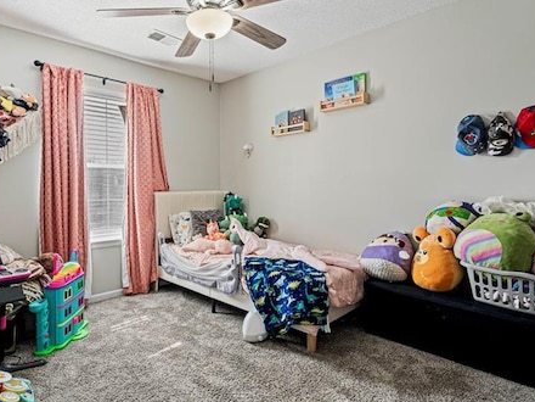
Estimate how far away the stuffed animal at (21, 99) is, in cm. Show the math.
Edges: (0, 86), (37, 109)
Actual size ≈ 36.0 cm
Size in pixels = √((37 - 0)² + (109 - 86)²) = 44 px
Focal length ≈ 340 px
Distance from the camera = focal length · actual size / size in pixels = 340 · 36.0 / 44 = 278.2 cm
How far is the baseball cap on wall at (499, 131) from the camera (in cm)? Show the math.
Edges: (502, 111), (500, 156)
Actual size ≈ 31.2 cm
Size in pixels = √((502 - 500)² + (156 - 111)²) = 45 px
Distance from the camera = focal length · actual size / size in pixels = 340 · 31.2 / 45 = 235.7 cm
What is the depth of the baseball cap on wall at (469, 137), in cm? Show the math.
Edges: (471, 114), (471, 156)
Actual size ≈ 30.5 cm
Size in pixels = 156 - 114 = 42 px
Distance from the camera = focal length · actual size / size in pixels = 340 · 30.5 / 42 = 246.9 cm
